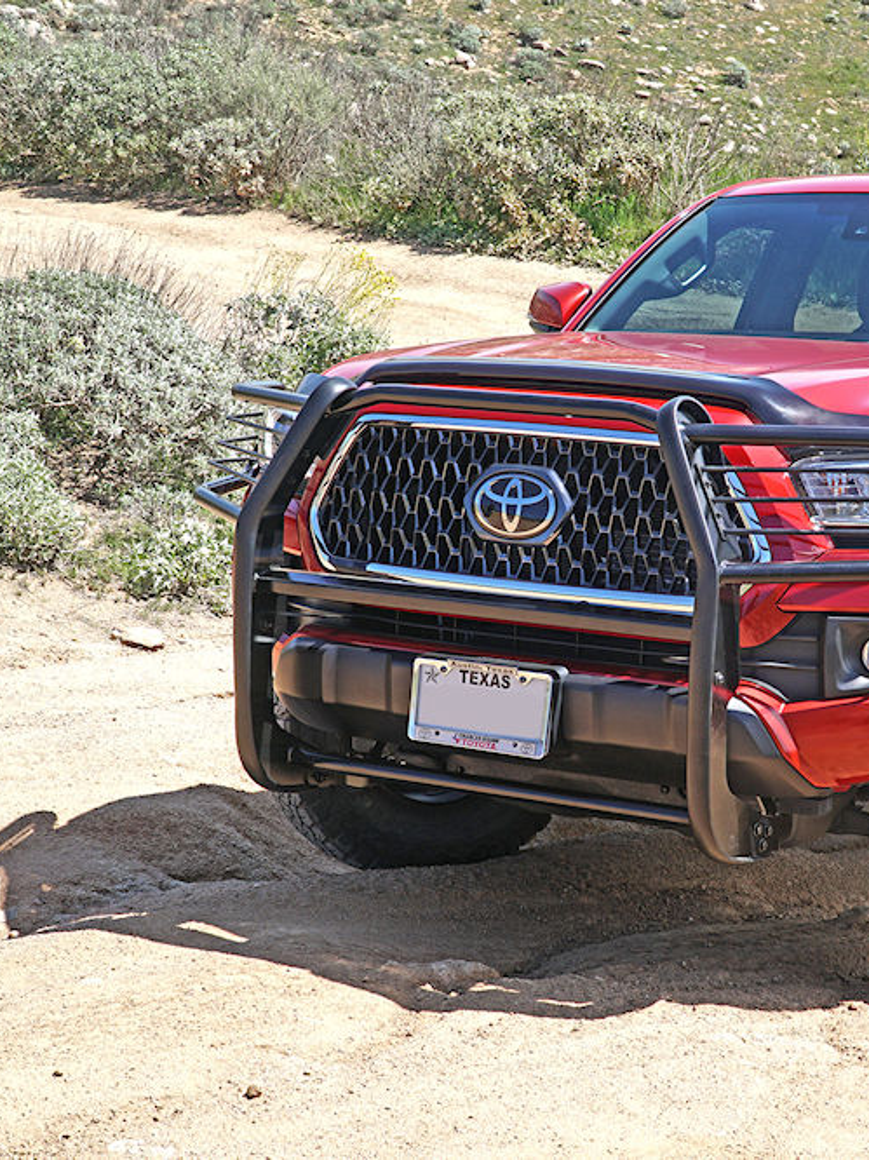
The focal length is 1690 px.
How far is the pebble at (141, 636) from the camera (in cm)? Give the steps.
Edge pixels: (111, 632), (165, 641)
Actual span ≈ 24.6 cm
Span in the image = sqrt((165 - 111)^2 + (641 - 632)^2) = 55 px
Depth = focal length * actual span / span in the image = 1690 * 24.6 / 55 = 755.9 cm
